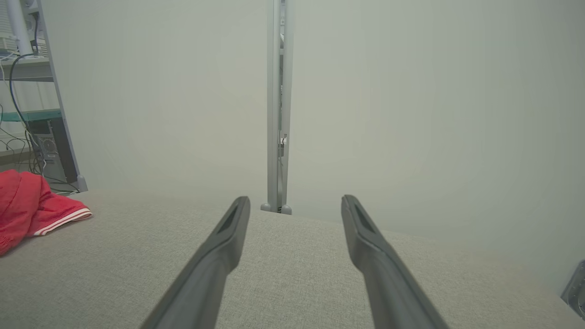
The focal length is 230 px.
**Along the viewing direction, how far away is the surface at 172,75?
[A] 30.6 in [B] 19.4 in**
[A] 30.6 in

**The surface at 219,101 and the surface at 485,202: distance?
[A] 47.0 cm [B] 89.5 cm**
[B] 89.5 cm

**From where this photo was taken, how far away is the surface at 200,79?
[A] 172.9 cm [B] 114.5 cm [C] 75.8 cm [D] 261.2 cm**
[C] 75.8 cm

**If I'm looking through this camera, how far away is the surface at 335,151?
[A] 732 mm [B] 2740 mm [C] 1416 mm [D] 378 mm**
[A] 732 mm

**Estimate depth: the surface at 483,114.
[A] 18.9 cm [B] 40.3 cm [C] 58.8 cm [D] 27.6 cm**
[C] 58.8 cm

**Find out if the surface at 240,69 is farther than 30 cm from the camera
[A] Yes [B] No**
[A] Yes

